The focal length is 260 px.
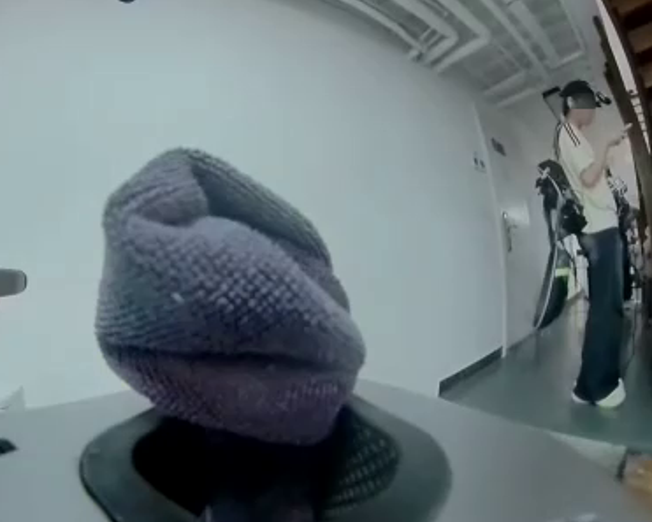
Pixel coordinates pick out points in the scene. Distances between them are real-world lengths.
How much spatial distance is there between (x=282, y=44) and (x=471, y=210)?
1.589 meters

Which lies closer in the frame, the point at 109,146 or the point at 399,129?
the point at 109,146

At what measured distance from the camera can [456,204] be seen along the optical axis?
168.8cm

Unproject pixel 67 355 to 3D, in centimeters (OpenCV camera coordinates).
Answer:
(-75.2, 30.6, 53.6)

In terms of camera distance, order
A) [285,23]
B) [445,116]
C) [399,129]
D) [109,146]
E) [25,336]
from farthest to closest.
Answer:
[445,116] > [399,129] > [285,23] > [109,146] > [25,336]

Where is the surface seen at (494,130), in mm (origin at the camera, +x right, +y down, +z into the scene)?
(1696, -1221, 2312)

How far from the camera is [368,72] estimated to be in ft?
4.515

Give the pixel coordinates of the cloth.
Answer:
[225,292]

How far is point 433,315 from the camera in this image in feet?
4.769

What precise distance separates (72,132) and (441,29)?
2156mm

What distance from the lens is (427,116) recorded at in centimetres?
164.9

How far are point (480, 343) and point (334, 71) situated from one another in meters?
1.928

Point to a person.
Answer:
(596, 273)

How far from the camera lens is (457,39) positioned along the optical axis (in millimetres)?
1488

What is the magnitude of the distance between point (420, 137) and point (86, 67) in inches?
69.21

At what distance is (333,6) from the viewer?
4.296 ft

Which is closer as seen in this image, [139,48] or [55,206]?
[55,206]

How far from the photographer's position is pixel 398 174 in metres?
1.389

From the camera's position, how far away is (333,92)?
1203mm
